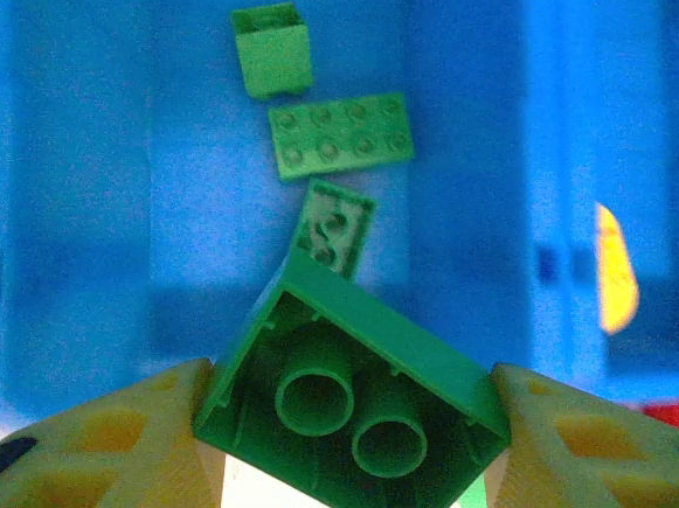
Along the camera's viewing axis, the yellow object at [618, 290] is 21.2 cm out.
